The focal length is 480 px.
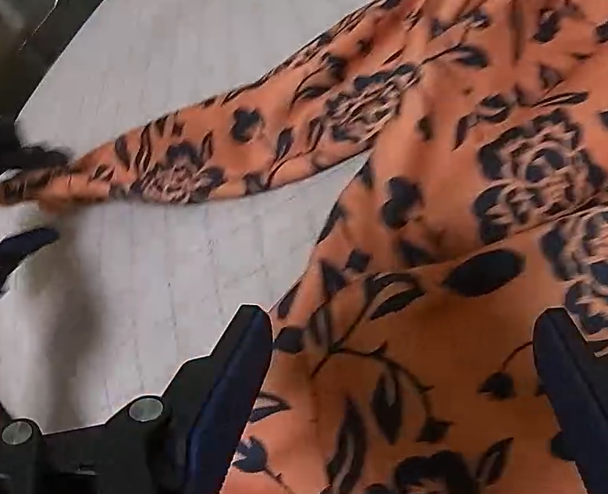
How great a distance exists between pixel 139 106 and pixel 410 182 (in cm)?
31.4

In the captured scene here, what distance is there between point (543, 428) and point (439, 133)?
14.4 cm

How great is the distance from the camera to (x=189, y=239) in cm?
30.7

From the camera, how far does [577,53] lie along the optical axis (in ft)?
0.722

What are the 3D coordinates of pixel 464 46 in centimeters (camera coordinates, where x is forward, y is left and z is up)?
(22.9, -8.3, 10.6)

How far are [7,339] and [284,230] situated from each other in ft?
1.024

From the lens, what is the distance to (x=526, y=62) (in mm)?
227

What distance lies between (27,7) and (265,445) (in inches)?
41.72

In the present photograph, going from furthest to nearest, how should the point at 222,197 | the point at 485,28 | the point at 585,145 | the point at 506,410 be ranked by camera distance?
the point at 222,197 → the point at 485,28 → the point at 585,145 → the point at 506,410

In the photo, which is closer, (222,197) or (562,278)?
(562,278)

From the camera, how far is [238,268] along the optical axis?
0.276 meters

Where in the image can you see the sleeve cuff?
(30,188)

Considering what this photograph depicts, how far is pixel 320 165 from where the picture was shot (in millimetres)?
280

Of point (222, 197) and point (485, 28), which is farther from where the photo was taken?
point (222, 197)

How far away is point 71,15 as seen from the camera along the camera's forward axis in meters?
0.924

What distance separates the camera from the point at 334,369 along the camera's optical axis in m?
0.204

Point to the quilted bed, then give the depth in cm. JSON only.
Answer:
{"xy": [202, 44], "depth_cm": 42.4}

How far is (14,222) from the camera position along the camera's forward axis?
1.561ft

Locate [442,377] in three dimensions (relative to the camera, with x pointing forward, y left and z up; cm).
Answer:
(17.6, -5.1, -5.1)
